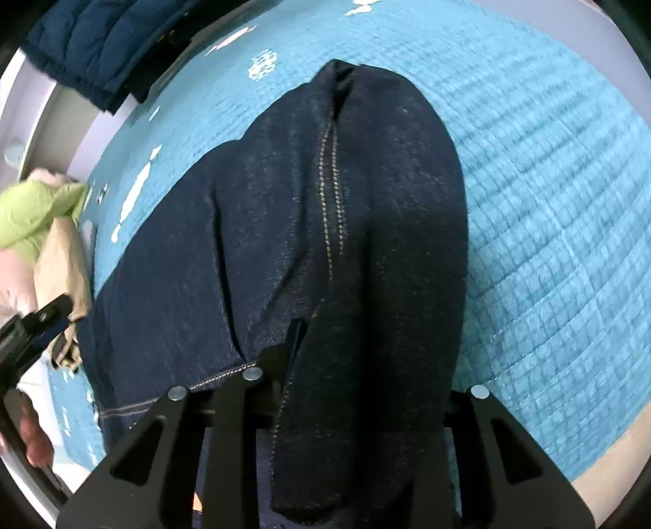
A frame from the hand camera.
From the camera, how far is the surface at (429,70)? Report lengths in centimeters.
14.4 centimeters
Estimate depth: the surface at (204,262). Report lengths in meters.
0.158 meters
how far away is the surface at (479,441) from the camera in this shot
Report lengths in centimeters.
4.8 centimeters
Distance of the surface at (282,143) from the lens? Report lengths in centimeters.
14.7 centimeters
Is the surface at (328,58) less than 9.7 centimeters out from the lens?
nope
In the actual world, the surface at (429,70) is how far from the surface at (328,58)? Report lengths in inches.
4.2 inches
